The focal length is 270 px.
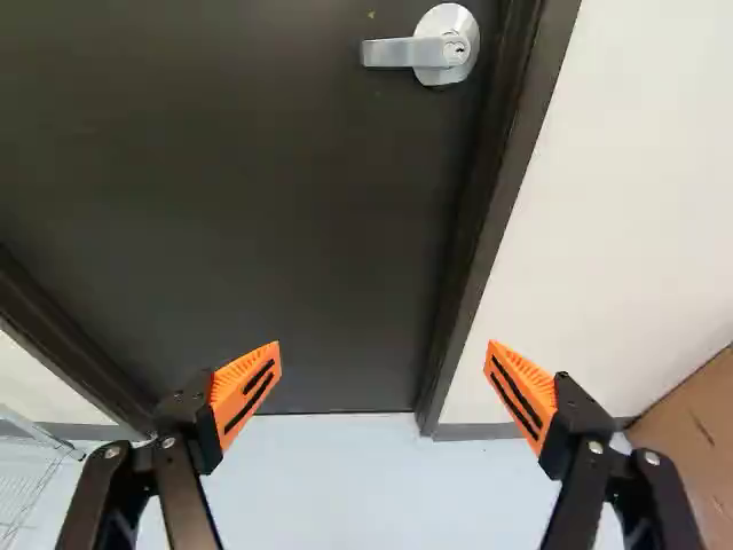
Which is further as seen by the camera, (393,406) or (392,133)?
(393,406)

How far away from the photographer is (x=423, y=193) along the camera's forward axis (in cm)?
46.5

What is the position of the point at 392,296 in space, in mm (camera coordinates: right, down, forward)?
(37, 23, 617)

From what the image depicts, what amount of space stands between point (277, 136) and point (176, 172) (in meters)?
0.188

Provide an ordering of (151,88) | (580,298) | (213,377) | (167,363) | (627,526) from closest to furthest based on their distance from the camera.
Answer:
(627,526) < (213,377) < (151,88) < (580,298) < (167,363)

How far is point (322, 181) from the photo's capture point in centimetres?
45.3

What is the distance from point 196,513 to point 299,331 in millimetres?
628

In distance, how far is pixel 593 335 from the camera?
2.009 ft

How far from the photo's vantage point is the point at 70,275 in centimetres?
57.7

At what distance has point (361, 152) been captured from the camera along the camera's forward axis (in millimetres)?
423

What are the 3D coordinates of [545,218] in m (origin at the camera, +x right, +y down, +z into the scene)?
(0.279, -0.111, 0.446)

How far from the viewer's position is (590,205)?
16.88 inches

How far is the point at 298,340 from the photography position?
713 millimetres

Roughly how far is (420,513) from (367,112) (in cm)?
98.2

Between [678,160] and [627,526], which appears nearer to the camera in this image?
[627,526]

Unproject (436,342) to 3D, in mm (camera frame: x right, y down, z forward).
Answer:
(148, 135, 664)

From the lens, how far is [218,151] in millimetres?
427

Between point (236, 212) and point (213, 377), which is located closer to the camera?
point (213, 377)

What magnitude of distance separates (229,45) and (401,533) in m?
1.088

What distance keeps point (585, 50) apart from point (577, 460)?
17.17 inches

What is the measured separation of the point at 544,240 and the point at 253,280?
1.869 ft

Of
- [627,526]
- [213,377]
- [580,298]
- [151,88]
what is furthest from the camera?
[580,298]

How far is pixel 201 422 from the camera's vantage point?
0.112 metres
